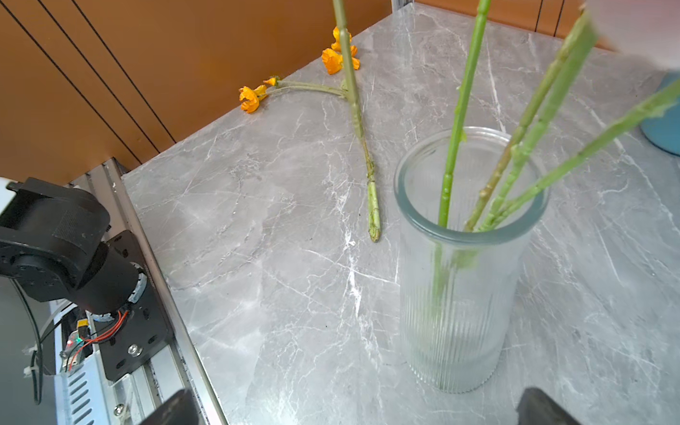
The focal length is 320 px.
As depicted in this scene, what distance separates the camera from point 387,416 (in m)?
0.270

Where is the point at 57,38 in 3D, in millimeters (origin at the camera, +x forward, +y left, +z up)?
(506, 413, 240)

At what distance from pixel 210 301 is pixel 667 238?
48.6cm

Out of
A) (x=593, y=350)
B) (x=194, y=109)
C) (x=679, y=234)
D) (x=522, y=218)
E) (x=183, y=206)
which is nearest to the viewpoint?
(x=522, y=218)

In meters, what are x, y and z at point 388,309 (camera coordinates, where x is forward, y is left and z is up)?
(0.326, -0.050, -0.093)

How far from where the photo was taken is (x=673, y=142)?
34.7 centimetres

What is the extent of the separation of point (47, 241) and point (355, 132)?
375 mm

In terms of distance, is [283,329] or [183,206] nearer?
[283,329]

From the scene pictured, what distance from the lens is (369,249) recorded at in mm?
374

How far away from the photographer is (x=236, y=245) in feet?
1.393

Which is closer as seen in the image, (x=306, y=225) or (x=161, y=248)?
(x=306, y=225)

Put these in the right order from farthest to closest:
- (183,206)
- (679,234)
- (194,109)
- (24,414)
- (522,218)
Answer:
(194,109), (183,206), (24,414), (679,234), (522,218)

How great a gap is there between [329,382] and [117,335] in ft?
0.818

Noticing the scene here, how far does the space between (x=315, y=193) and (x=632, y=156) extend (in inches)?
15.51

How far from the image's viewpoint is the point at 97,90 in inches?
22.14

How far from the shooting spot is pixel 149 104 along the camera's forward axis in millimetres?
615

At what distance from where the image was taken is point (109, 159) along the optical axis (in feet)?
2.041

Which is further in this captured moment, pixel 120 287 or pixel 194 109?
pixel 194 109

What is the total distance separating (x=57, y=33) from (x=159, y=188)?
0.806 ft

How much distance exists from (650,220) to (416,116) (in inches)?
12.31

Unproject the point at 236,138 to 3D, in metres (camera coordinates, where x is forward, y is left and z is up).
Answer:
(0.575, 0.177, 0.119)

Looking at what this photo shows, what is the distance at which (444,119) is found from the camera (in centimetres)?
48.4

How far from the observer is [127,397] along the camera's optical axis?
33.4 centimetres
